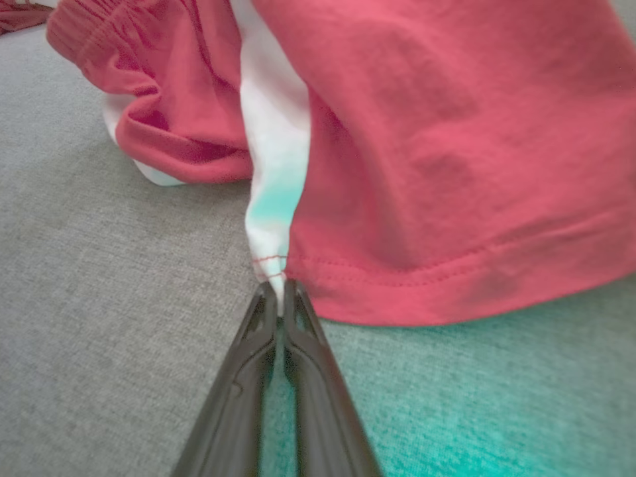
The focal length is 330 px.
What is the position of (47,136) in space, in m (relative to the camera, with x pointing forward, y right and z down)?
(0.154, -0.139, -0.053)

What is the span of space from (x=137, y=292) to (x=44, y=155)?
10.3cm

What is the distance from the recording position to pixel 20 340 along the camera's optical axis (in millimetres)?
89

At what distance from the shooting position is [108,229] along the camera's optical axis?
116 millimetres

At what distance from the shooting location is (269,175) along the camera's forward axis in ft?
0.336

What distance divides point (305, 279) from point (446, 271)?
4.1 centimetres

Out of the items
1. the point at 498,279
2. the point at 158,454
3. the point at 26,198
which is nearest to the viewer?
the point at 158,454

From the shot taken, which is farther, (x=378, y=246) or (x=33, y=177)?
(x=33, y=177)

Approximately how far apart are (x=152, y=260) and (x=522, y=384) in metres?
0.117

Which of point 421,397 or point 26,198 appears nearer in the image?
point 421,397

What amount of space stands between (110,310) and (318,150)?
0.278ft

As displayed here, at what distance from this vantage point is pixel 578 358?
0.093m

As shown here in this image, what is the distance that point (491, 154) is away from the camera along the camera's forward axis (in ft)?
0.349

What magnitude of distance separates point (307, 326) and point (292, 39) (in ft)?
0.280

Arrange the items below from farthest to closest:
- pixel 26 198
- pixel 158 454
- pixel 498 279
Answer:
pixel 26 198 > pixel 498 279 > pixel 158 454

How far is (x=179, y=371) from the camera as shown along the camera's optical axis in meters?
0.086

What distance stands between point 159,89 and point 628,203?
0.151 metres

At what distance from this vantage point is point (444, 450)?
0.079 m

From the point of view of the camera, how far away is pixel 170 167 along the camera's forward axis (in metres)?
0.114

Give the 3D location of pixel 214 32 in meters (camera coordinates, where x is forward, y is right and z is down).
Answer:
(0.116, -0.036, -0.072)

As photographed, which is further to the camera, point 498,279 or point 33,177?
point 33,177

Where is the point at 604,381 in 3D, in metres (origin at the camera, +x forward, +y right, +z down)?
(0.090, 0.075, 0.038)

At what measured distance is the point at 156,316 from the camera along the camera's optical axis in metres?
0.095
